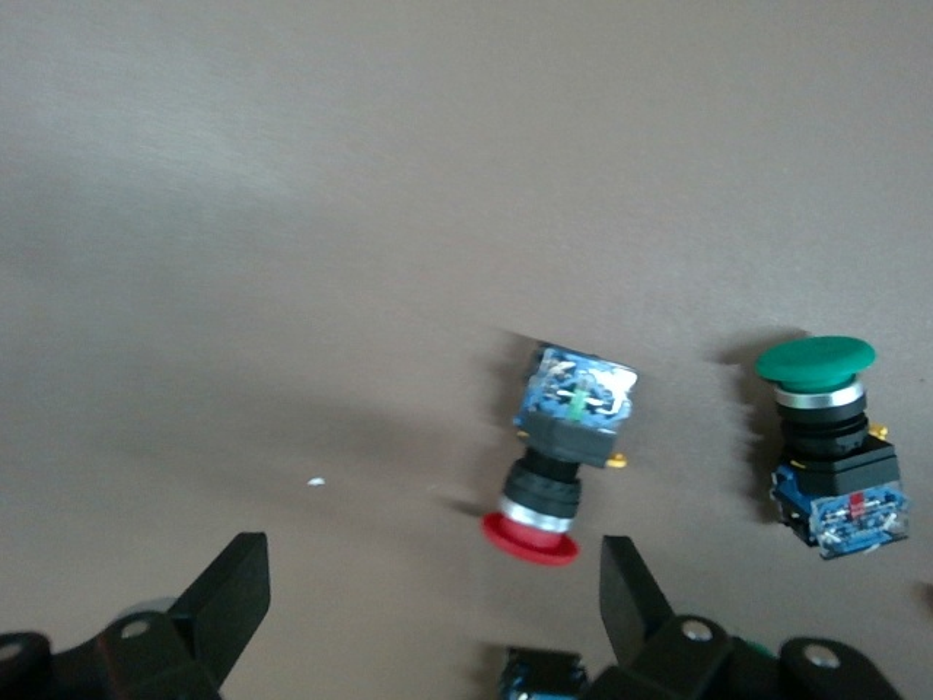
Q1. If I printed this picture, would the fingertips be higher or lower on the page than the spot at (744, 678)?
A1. higher

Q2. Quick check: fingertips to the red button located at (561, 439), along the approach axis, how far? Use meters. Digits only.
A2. 0.039

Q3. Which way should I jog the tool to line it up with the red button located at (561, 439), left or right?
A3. right

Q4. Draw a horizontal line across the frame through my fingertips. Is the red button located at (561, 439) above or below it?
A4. above

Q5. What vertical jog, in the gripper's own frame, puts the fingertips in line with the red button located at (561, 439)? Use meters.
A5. up by 0.029

